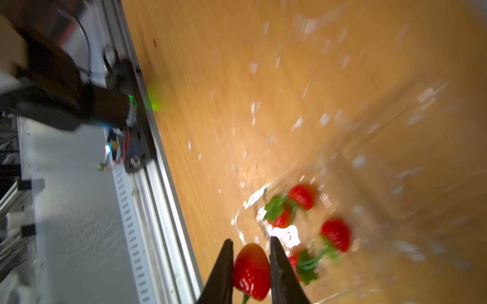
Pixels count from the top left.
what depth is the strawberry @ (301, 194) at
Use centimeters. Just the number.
16.8

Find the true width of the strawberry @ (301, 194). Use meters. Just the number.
0.025

